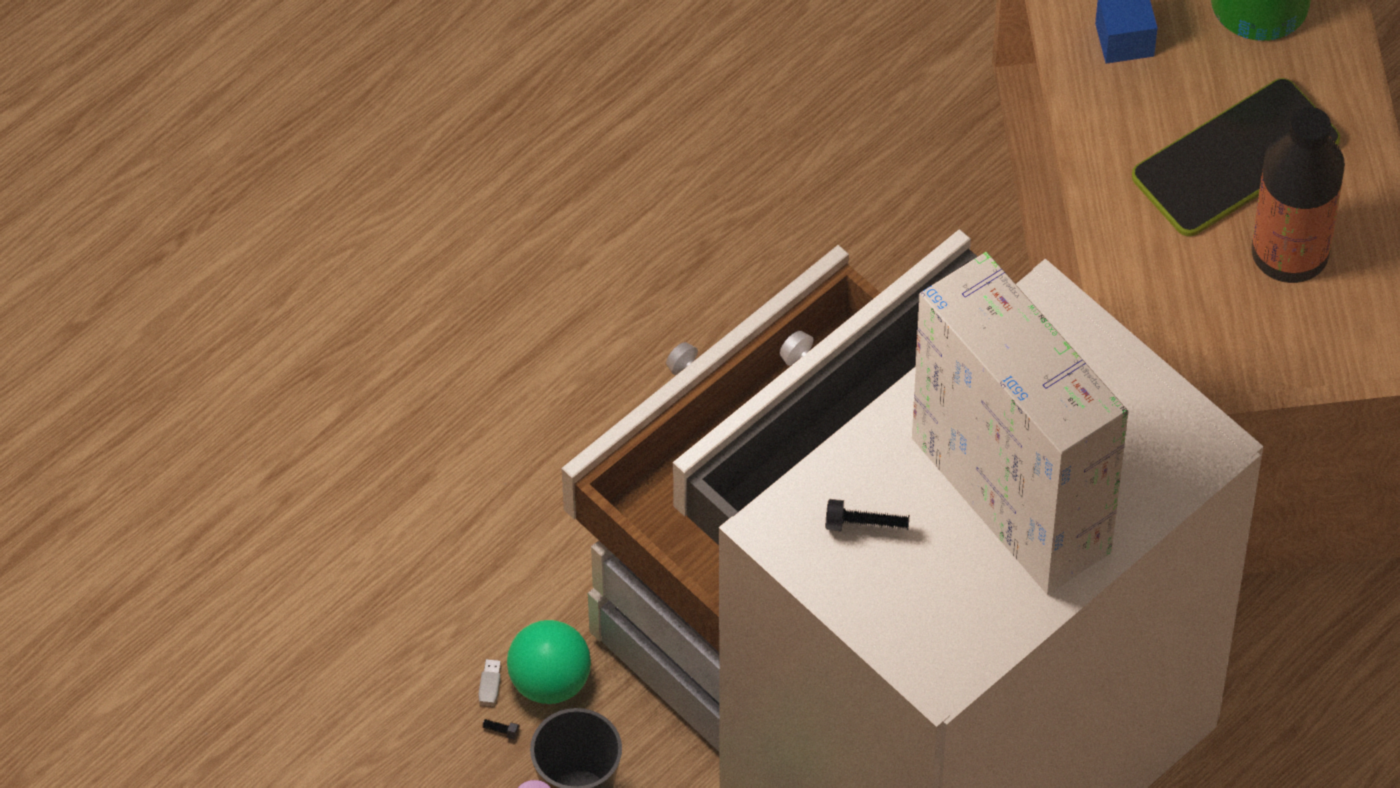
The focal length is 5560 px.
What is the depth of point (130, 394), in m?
4.577
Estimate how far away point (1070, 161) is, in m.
4.383
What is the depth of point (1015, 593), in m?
3.991
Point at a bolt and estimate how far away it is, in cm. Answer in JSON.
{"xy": [843, 516], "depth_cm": 400.6}
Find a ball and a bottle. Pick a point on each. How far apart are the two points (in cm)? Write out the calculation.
Ball: pixel (548, 661), depth ≈ 437.5 cm
Bottle: pixel (1298, 199), depth ≈ 422.3 cm
Gap in the image plane ≈ 67.7 cm
Depth gap = 437.5 - 422.3 = 15.2 cm
Distance = √(gap in the image plane² + depth gap²) = √(67.7² + 15.2²) = 69.4 cm
